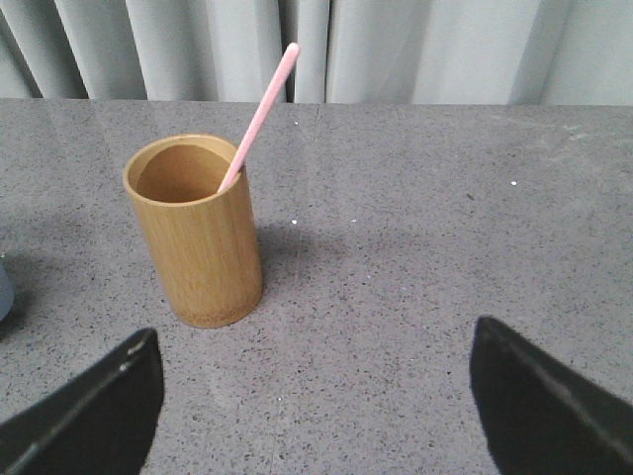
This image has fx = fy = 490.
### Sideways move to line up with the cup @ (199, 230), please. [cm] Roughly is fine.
Left: 8 cm.

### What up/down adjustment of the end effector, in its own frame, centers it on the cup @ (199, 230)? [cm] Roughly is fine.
Down: 4 cm.

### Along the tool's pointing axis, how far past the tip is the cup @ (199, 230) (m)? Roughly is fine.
0.19 m.

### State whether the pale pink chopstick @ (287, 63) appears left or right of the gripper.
Left.

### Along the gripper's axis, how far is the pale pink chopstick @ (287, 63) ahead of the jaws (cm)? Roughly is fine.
18 cm.

